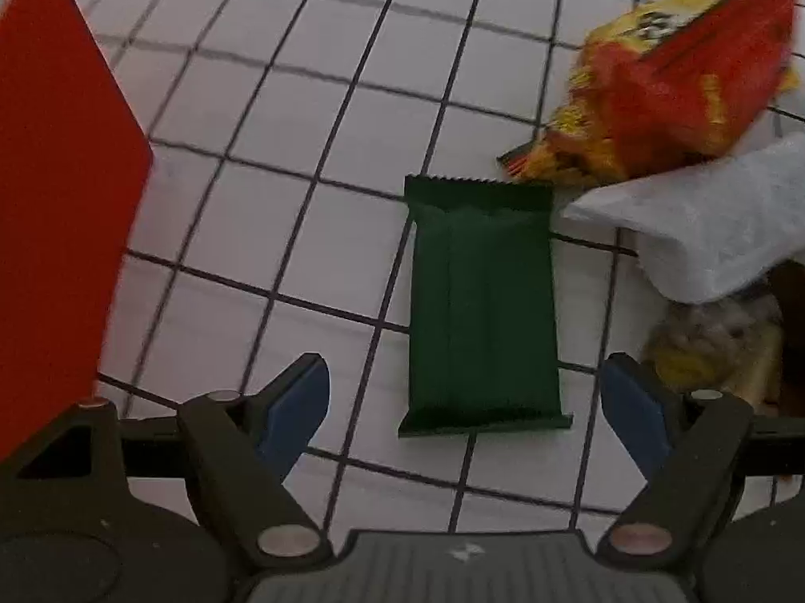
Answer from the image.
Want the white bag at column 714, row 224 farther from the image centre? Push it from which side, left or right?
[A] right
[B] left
[B]
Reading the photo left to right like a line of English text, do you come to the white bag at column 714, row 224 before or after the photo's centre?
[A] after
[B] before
[A]
